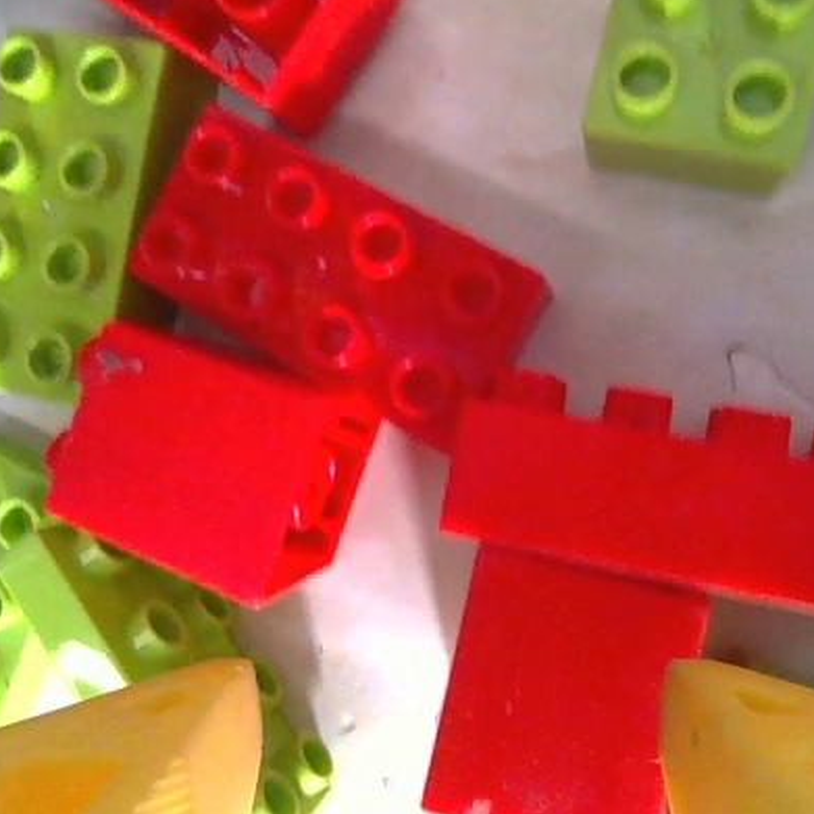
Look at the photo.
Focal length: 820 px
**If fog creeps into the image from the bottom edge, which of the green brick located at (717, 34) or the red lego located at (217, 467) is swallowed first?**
the red lego

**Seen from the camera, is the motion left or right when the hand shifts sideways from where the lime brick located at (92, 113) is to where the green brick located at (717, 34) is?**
right

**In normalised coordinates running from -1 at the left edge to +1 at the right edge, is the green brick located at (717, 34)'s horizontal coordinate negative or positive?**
positive

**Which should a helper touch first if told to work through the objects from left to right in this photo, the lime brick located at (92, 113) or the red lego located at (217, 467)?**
the lime brick

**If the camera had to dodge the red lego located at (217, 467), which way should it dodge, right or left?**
right

